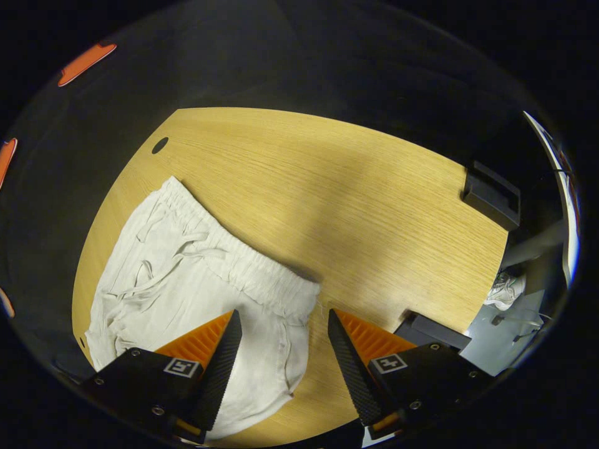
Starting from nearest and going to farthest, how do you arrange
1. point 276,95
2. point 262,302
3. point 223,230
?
point 262,302
point 223,230
point 276,95

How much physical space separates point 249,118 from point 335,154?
18.6 centimetres

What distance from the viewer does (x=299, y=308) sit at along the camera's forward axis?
0.461 feet

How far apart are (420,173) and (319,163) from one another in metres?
0.12

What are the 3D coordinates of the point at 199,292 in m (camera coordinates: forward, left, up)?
(0.176, 0.102, -0.080)

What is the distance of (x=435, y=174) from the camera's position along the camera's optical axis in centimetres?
18.3

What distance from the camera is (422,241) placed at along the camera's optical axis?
0.538 feet

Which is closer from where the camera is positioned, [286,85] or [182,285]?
[182,285]

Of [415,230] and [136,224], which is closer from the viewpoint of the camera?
[415,230]

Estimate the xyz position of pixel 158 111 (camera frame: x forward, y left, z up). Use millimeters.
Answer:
(366, 380, 369)

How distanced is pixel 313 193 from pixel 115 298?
37.5 cm

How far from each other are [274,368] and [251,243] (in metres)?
0.14

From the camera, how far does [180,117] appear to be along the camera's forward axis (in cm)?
38.6

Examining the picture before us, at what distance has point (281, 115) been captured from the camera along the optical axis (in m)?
0.28

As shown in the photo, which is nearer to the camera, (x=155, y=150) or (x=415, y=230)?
(x=415, y=230)

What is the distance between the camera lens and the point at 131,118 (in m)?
0.30

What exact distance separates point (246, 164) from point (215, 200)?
0.07 meters

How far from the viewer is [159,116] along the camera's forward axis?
0.38 m

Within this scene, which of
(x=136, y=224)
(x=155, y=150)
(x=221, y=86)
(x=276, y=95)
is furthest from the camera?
(x=276, y=95)

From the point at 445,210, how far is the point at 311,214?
14.4 centimetres

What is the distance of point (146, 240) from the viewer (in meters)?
0.23

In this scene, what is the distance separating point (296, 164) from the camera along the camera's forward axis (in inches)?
8.99

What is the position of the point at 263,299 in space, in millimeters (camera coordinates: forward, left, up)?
(153, 29, -70)
